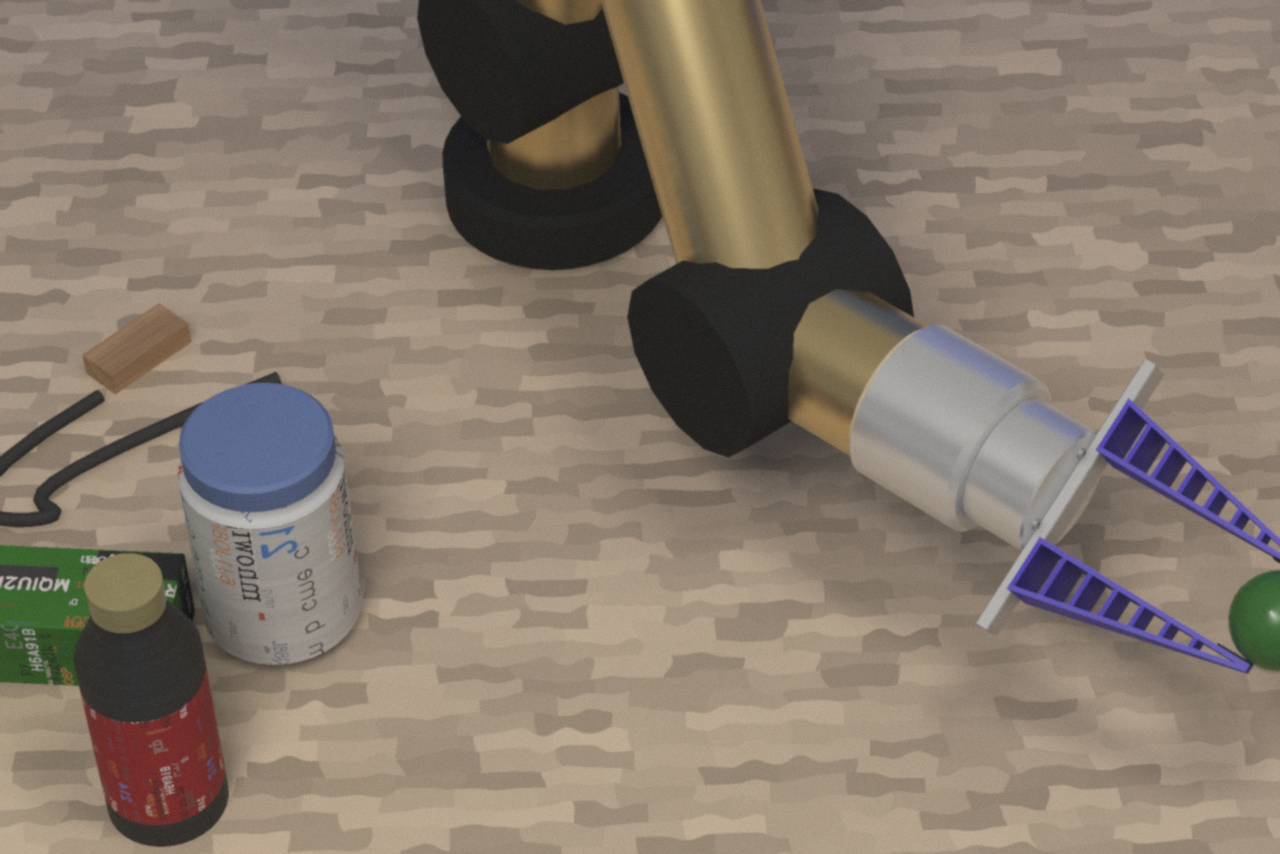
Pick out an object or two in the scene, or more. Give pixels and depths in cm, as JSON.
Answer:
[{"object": "bottle", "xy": [149, 707], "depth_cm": 127.6}]

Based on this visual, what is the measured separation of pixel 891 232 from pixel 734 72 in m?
0.262

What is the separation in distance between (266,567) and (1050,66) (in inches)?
21.52

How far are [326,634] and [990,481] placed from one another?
0.297m

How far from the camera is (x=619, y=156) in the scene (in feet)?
5.187

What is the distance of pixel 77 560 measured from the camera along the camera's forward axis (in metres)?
1.398

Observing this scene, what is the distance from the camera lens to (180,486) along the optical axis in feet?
4.439

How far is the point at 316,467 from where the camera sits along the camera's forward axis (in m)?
1.334

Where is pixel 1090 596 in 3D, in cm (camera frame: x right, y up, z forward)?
(18.1, -6.8, 130.6)

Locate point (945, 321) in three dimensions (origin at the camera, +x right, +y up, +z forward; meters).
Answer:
(0.145, 0.050, 1.545)

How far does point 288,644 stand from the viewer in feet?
4.559

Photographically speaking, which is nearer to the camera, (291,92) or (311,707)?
(311,707)

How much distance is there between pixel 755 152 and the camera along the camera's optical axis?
135.4 centimetres

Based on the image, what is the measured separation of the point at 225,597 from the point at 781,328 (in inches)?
10.29

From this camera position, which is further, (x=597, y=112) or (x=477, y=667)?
(x=597, y=112)

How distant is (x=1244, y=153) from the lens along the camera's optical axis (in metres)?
1.625

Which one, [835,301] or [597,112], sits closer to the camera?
[835,301]

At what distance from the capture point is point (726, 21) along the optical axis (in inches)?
52.92
